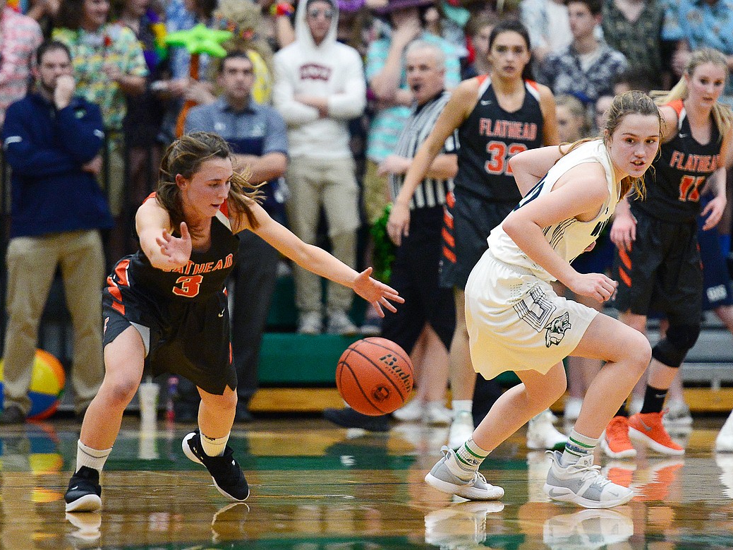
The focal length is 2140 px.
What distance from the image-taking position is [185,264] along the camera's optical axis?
7.95m

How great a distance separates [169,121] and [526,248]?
9.37 meters

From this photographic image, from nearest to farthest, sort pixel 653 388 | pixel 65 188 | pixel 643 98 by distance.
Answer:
1. pixel 643 98
2. pixel 653 388
3. pixel 65 188

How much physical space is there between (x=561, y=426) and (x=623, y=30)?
4.44 m

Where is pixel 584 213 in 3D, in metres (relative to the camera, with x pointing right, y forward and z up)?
(0.87, 8.51, 0.24)

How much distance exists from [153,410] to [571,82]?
445 cm

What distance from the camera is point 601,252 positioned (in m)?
16.4

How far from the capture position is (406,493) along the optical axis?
30.5 ft

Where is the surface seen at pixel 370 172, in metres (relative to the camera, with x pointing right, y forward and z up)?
(0.03, 17.45, 0.84)

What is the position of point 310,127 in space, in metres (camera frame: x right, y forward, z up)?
(-0.44, 17.06, 1.18)

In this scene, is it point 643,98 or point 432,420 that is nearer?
point 643,98

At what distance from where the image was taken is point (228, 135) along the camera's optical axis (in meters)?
15.8

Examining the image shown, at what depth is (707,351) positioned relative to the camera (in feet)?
58.4

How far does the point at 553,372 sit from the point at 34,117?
7605 millimetres

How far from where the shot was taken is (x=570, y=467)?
8741 millimetres

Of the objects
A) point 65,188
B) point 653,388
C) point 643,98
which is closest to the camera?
point 643,98

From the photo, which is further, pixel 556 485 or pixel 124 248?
pixel 124 248

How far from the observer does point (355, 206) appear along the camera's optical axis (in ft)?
56.2

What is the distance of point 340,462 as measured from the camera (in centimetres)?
1148

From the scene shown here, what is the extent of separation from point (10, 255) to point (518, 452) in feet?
16.1

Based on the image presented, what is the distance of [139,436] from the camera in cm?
1409

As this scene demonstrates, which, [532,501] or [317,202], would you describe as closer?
[532,501]

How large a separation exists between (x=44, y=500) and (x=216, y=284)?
44.4 inches
